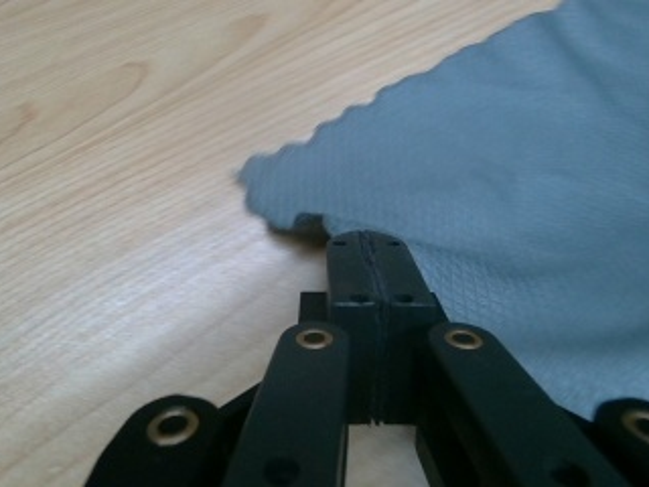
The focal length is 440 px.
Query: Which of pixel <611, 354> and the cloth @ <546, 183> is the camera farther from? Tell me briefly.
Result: It would be the cloth @ <546, 183>.
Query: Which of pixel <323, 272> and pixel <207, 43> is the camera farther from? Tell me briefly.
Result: It would be pixel <207, 43>.
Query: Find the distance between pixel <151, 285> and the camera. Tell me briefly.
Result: Maybe 0.13 m.
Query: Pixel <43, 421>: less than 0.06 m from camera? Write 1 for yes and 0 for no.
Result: 0
